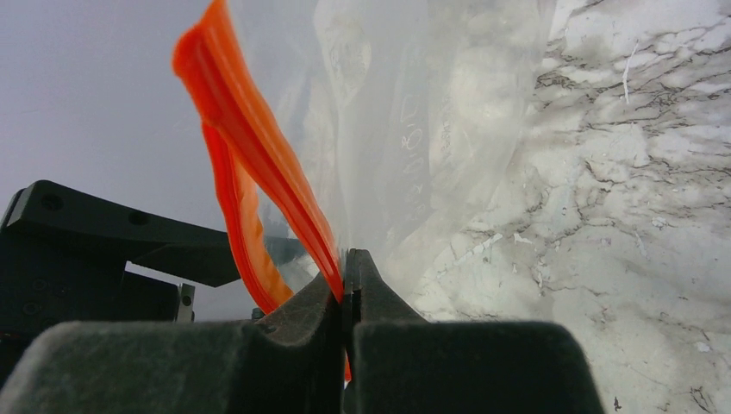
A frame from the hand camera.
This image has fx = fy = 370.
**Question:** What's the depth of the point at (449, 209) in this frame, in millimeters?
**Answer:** 376 mm.

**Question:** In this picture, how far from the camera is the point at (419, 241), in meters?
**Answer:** 0.400 m.

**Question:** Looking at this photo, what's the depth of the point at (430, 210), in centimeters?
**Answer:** 39.0 cm.

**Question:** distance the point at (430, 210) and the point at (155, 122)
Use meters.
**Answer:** 0.483 m.

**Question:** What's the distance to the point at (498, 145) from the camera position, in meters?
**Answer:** 0.336 m.

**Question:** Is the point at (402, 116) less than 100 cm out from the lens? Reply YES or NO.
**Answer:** YES.

